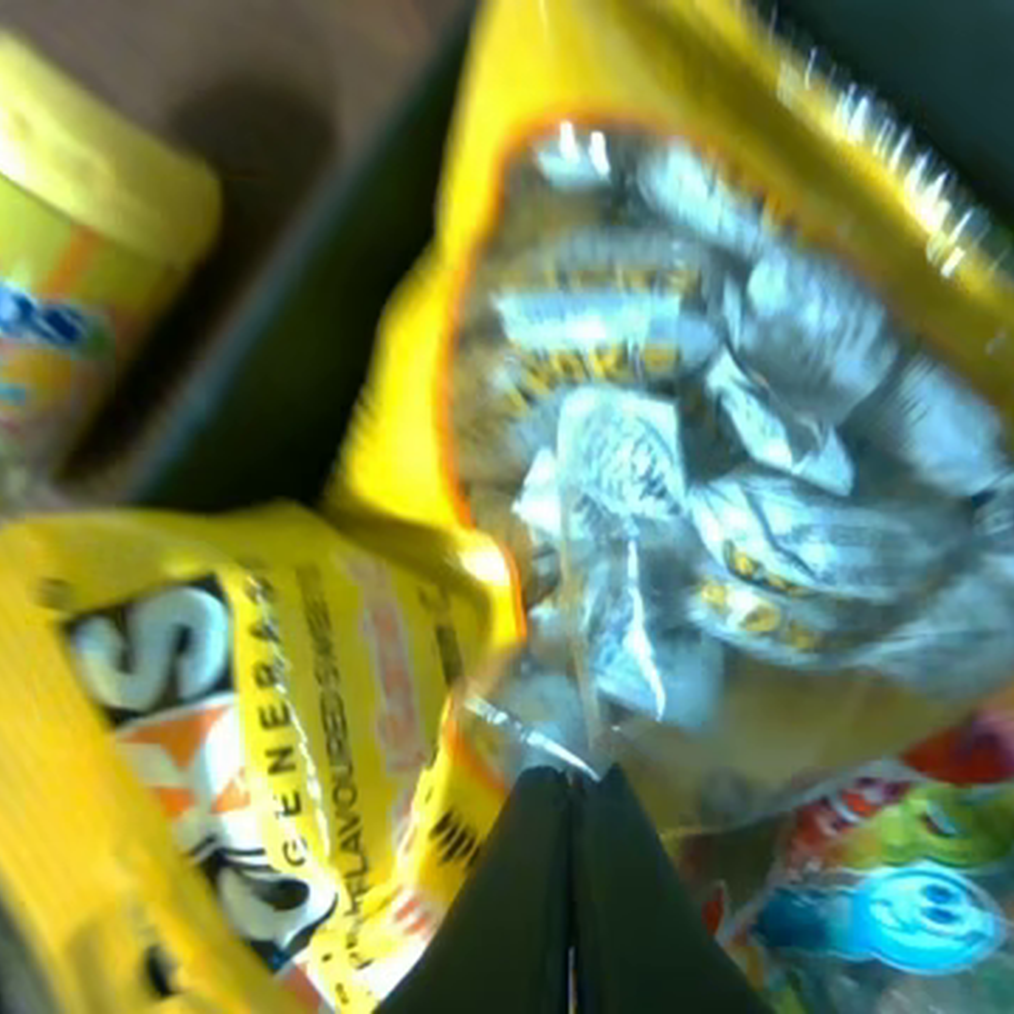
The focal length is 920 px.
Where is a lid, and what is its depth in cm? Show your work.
Pixel: (18, 111)
Endpoints: (40, 199), (105, 104)
Size in the image = sqrt((105 - 40)^2 + (199 - 104)^2) = 115 px
Actual size ≈ 2.1 cm
Depth = focal length * actual size / size in the image = 920 * 2.1 / 115 = 16.8 cm
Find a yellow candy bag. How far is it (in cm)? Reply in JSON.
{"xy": [730, 384], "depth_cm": 9.3}
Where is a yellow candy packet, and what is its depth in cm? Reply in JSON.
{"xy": [150, 680], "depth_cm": 10.4}
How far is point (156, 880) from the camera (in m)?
0.103
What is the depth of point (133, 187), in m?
0.172
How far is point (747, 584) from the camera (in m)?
0.094
